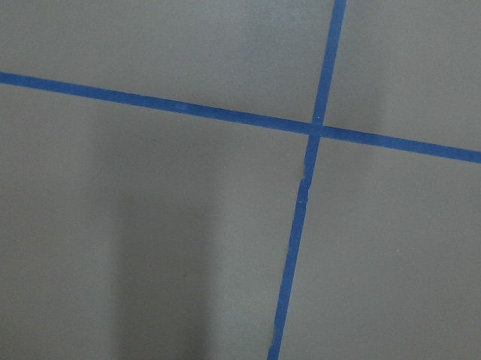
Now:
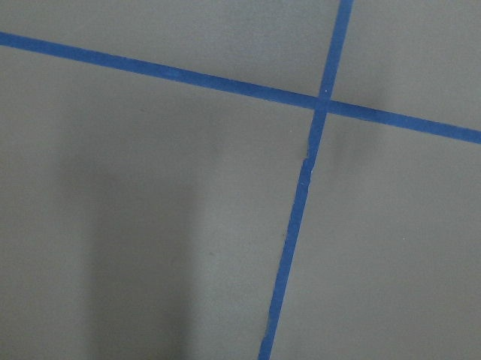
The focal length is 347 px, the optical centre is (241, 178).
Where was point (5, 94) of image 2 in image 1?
[35, 130]
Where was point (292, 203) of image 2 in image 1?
[292, 220]
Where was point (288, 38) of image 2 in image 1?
[282, 72]
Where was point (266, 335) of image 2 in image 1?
[272, 344]
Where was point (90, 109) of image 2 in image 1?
[109, 141]
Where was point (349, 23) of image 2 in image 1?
[337, 57]
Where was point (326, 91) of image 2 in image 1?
[318, 117]
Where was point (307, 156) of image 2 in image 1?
[303, 176]
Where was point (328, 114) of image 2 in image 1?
[322, 138]
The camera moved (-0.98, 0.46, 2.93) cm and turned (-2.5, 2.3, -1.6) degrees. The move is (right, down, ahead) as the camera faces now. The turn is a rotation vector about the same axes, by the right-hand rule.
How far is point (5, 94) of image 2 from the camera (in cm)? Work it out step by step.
In image 1: (35, 130)
Lens distortion: small
Without the rotation = (35, 130) rotated by (2.5, -2.3, 1.6) degrees = (16, 107)
Shift in y = 107 - 94 = 13 px
Pixels from centre = 107 - 178 = -71 px
Depth = (focal length * move down - pixels from centre * move ahead) / shift = (347 * 0.46 - (-71) * 2.93) / 13 = (159.62 - (-208.03)) / 13 = 367.65 / 13 = 28.3 cm
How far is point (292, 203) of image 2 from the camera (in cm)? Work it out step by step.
In image 1: (292, 220)
Lens distortion: small
Without the rotation = (292, 220) rotated by (2.5, -2.3, 1.6) degrees = (277, 206)
Shift in x = 277 - 292 = -15 px
Pixels from centre = 277 - 241 = 36 px
Depth = (focal length * move right - pixels from centre * move ahead) / shift = (347 * (-0.98) - 36 * 2.93) / (-15) = (-340.06 - 105.48) / (-15) = -445.54 / (-15) = 29.7 cm
